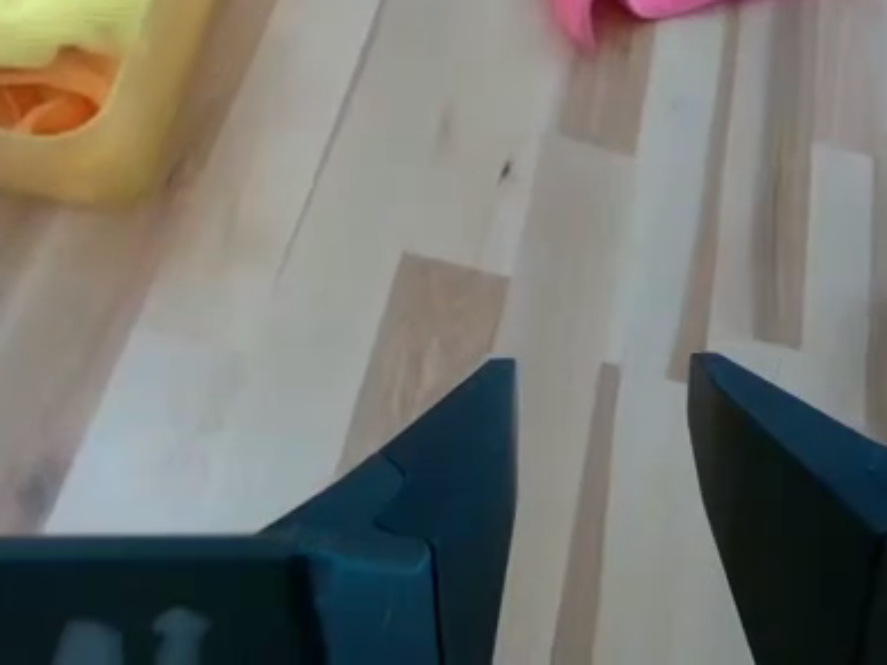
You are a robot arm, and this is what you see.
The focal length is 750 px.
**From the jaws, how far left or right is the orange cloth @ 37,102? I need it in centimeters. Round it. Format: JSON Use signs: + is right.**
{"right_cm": -17}

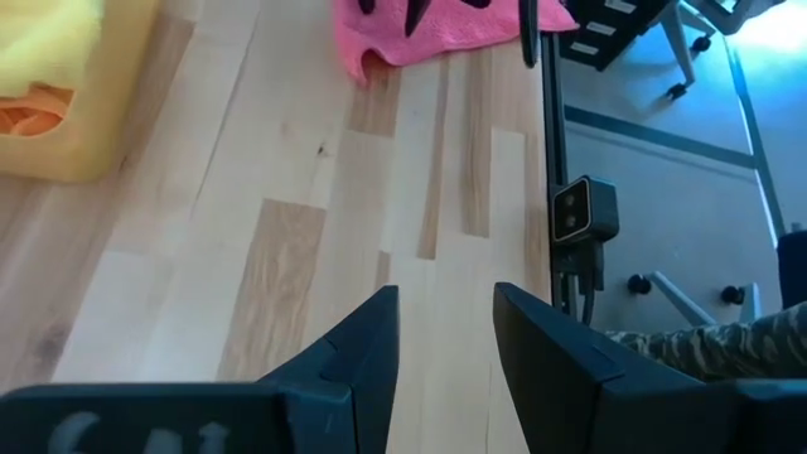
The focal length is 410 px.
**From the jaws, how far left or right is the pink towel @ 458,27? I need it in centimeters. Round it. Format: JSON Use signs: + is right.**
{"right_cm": 4}

